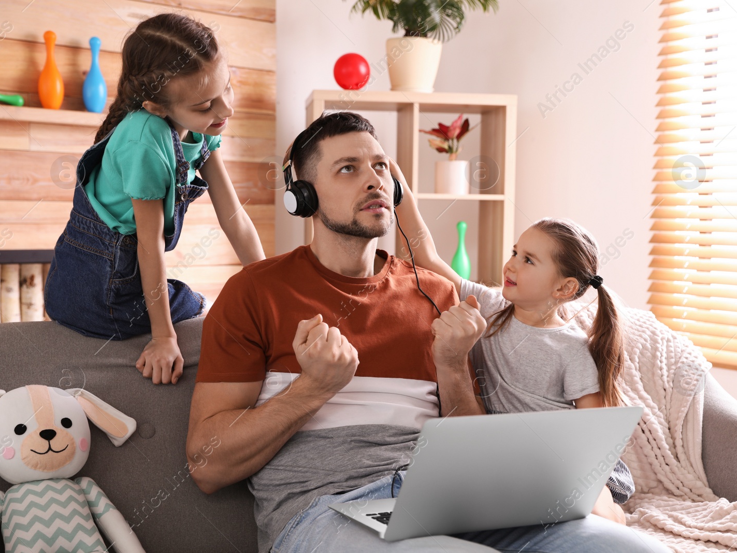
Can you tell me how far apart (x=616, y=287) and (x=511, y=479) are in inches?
73.3

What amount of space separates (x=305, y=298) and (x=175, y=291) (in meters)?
0.40

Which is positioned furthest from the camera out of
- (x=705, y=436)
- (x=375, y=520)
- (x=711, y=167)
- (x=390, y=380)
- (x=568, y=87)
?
(x=568, y=87)

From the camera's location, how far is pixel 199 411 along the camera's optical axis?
1.21 meters

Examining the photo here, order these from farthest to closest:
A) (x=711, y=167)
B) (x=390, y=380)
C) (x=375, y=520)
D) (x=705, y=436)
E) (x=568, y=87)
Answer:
1. (x=568, y=87)
2. (x=711, y=167)
3. (x=705, y=436)
4. (x=390, y=380)
5. (x=375, y=520)

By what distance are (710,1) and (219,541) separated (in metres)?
2.34

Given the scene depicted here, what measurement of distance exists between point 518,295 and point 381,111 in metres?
1.80

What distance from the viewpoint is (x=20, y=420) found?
1.15 meters

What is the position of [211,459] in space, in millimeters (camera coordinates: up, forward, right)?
(-326, 1180, -279)

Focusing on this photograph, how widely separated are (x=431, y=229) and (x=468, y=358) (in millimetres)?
1776

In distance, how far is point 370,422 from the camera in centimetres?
125

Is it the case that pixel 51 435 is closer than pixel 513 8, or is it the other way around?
pixel 51 435

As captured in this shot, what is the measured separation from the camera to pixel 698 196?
2367 millimetres

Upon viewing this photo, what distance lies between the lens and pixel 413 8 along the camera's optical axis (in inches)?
103

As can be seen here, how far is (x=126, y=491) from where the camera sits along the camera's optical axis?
1.26 metres

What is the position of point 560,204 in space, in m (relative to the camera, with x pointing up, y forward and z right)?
(0.31, 2.83, 0.83)

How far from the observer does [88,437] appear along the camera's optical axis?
48.0 inches

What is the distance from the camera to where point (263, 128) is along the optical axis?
288cm

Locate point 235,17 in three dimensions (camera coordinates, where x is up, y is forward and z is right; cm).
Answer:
(109, 280, -56)

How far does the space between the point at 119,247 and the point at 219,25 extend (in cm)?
170

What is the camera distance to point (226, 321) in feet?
4.10

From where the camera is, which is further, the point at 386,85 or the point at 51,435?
the point at 386,85

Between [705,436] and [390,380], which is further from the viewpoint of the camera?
[705,436]
